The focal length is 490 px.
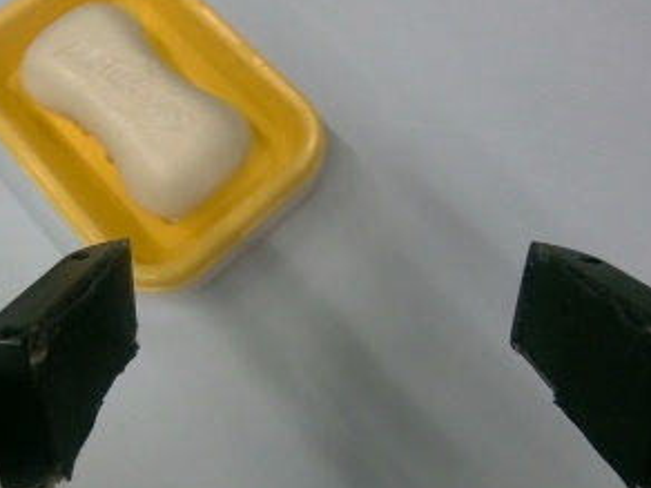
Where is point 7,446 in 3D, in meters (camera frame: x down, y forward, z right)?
(0.028, 0.062, -0.043)

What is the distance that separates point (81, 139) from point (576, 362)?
0.613 feet

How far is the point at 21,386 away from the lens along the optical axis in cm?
6.0

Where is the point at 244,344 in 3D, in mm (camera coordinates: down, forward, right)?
(39, 188, -32)

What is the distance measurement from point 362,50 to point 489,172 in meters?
0.08

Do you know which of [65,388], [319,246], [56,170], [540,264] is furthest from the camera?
[319,246]

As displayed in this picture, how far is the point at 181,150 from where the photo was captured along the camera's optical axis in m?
0.16

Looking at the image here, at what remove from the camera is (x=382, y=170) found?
21.4 cm

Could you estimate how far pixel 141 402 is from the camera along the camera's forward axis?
0.585ft

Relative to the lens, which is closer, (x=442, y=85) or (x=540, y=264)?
(x=540, y=264)

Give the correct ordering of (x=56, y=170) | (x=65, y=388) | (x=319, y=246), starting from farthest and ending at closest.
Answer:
(x=319, y=246) → (x=56, y=170) → (x=65, y=388)

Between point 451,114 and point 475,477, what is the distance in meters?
0.15

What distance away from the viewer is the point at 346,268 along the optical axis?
0.659 feet

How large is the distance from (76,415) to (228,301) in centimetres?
12.3

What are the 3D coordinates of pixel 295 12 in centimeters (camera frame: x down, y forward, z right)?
(-11.1, 23.2, -1.5)

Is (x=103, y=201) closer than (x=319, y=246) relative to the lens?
Yes

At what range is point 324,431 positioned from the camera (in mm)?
184

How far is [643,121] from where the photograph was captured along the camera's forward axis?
23.5 cm

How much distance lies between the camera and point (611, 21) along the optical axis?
0.815 feet

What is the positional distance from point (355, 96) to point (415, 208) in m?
0.06

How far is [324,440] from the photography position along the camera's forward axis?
0.18 metres

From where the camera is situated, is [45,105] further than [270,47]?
No

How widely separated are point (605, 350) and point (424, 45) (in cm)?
19.2
